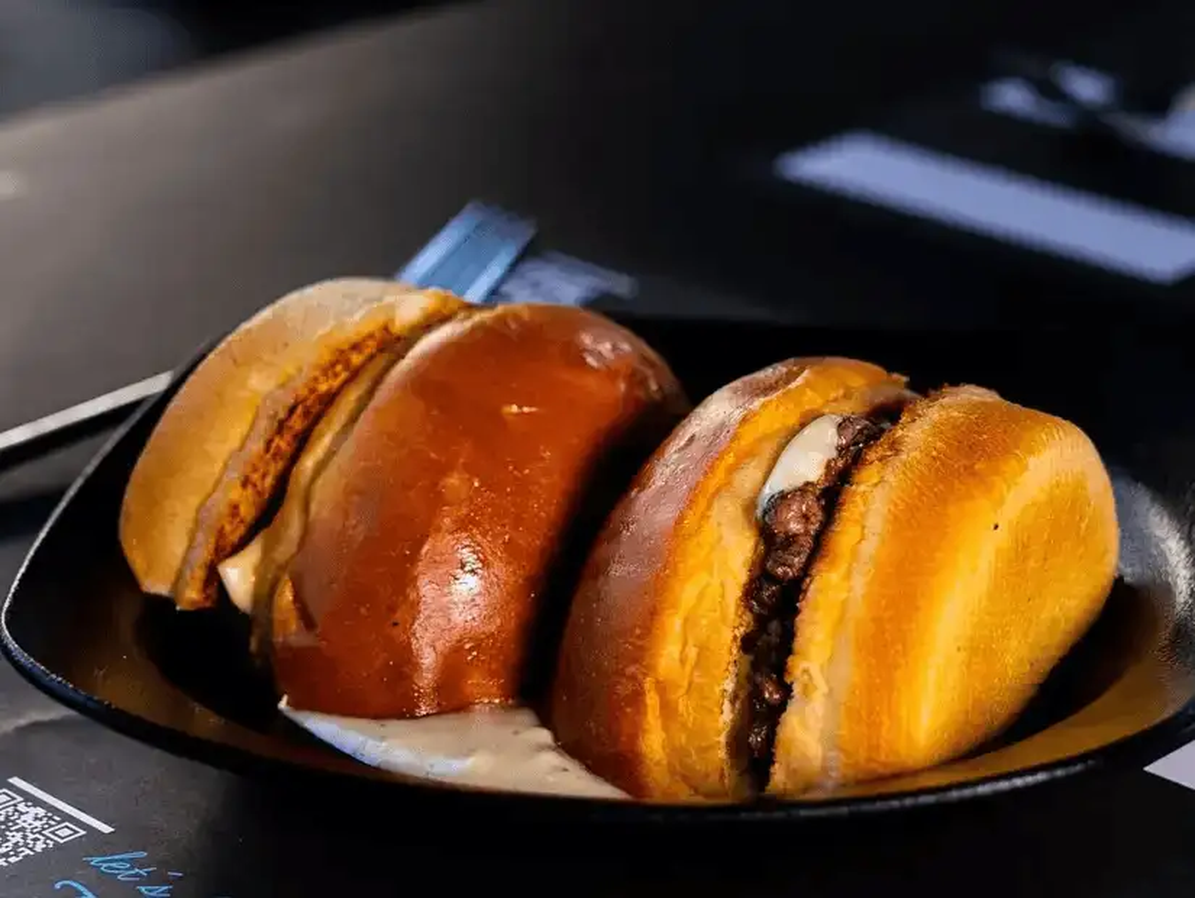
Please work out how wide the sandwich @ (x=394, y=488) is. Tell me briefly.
Probably around 75 mm.
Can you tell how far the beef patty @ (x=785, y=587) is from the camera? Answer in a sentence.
I'd estimate 390 mm.
